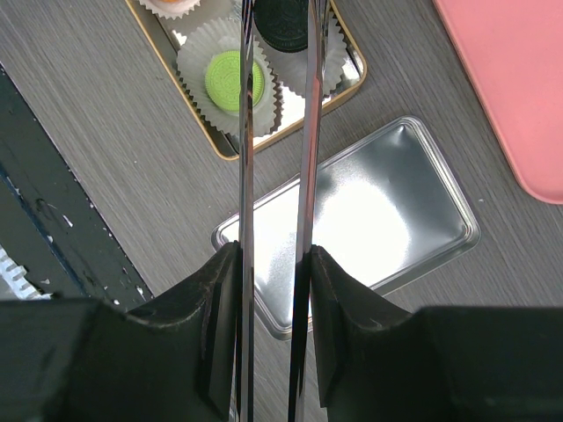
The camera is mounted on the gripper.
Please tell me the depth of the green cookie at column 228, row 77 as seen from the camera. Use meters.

0.26 meters.

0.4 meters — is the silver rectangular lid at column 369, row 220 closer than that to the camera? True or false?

True.

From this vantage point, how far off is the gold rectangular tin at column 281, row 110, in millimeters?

256 millimeters.

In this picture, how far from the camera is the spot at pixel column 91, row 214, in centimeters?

31 centimeters.

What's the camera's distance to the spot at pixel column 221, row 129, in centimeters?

25 centimeters.

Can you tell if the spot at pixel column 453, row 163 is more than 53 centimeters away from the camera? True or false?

False.

